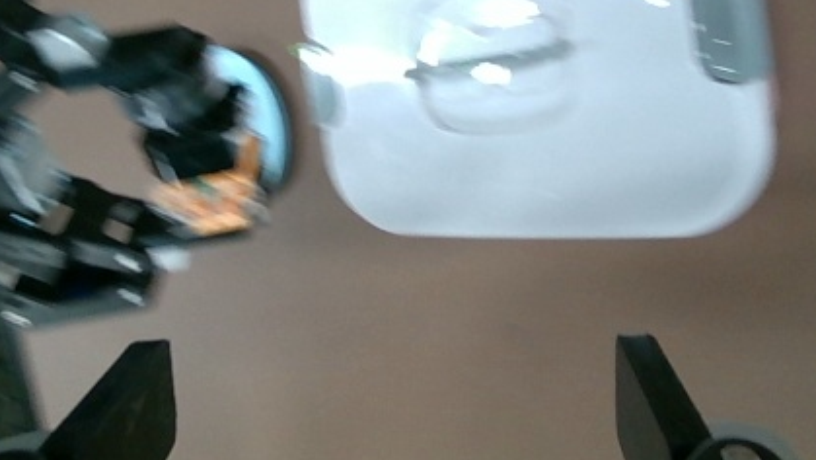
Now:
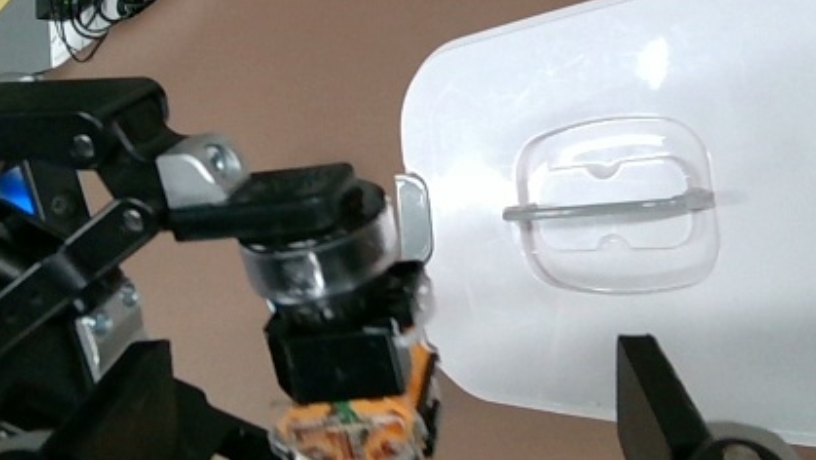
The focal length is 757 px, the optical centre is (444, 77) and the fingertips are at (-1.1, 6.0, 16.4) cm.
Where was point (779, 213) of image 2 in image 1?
[624, 56]
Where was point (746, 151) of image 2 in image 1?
[598, 5]
